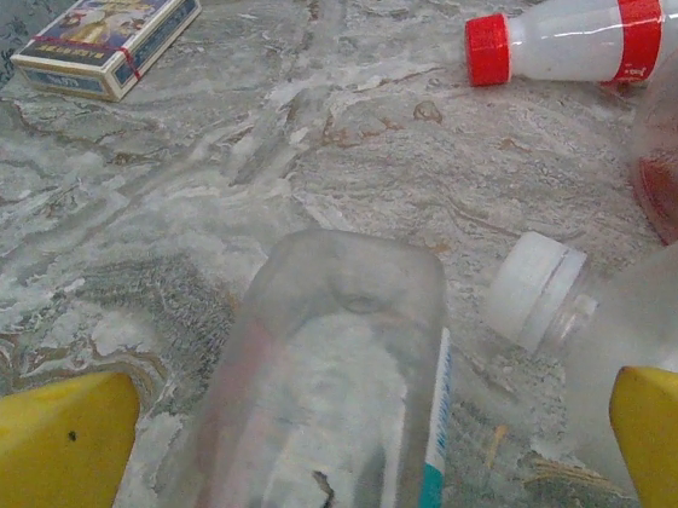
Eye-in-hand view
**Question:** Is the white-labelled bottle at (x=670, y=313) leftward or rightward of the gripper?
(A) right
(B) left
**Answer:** (A)

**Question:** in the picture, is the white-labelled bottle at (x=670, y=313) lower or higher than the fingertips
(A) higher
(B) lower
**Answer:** (A)

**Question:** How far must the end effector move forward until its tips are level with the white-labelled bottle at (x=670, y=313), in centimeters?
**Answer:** 1.3 cm

